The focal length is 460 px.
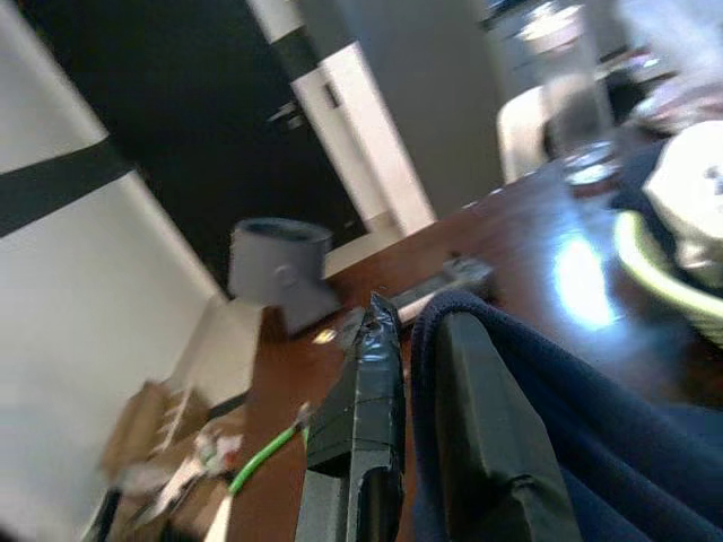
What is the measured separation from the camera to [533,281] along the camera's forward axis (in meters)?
0.558

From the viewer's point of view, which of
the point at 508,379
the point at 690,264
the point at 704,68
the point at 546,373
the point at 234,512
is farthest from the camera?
the point at 704,68

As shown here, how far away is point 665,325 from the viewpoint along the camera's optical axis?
0.409 metres

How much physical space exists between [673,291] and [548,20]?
1.534ft

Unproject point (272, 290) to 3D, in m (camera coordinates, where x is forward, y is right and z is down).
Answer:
(0.670, -0.137, 0.031)

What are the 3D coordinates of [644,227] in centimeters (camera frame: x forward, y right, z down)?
(39.7, 23.8, -3.6)

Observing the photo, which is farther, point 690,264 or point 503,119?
point 503,119

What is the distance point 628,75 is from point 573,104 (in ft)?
1.271

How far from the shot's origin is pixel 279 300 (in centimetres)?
67.6

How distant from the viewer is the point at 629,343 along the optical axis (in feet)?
1.351

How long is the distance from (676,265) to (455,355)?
1.242 feet

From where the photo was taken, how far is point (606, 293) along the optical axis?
0.481 meters

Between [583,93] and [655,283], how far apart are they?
0.427 metres

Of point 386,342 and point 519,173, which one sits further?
point 519,173

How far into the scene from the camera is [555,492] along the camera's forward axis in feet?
0.199

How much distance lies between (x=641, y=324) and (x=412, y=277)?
1.132ft

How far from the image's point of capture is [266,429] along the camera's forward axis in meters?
0.552

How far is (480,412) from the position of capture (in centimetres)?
6.7

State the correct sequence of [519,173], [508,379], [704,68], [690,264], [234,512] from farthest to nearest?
[519,173] > [704,68] > [234,512] > [690,264] > [508,379]

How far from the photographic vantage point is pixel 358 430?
6.7 centimetres

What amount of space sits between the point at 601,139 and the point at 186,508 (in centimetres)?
134.3

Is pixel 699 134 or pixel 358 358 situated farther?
pixel 699 134

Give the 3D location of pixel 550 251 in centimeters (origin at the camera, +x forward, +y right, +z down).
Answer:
(59.4, 23.5, -2.3)
